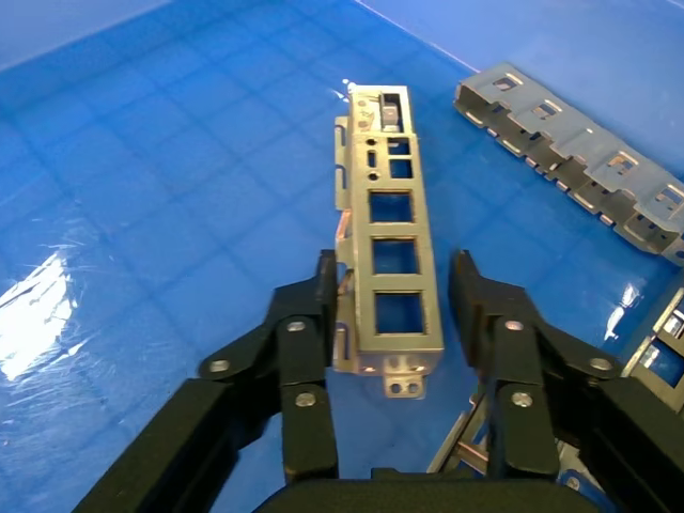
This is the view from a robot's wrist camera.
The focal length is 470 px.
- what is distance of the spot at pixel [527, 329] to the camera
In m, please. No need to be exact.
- 0.12 m
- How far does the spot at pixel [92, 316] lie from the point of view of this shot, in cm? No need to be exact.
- 19 cm
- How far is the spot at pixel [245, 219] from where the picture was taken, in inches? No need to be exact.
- 8 in
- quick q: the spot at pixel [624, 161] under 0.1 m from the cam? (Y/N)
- N
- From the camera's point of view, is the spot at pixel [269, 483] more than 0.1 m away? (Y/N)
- Y
